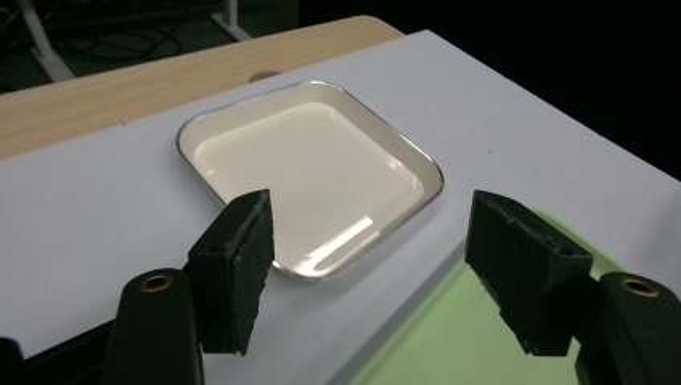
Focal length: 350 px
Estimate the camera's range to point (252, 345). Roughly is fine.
The depth is 7 in.
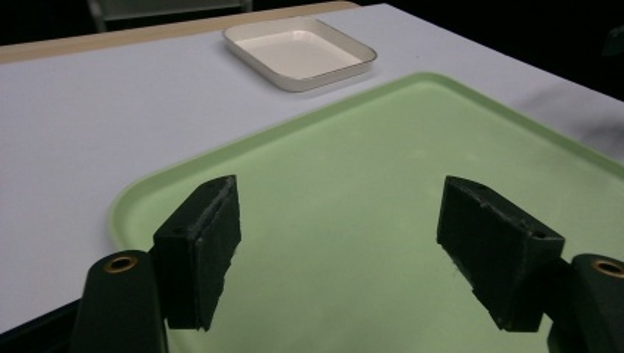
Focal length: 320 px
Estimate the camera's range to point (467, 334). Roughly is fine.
The depth is 7 in.
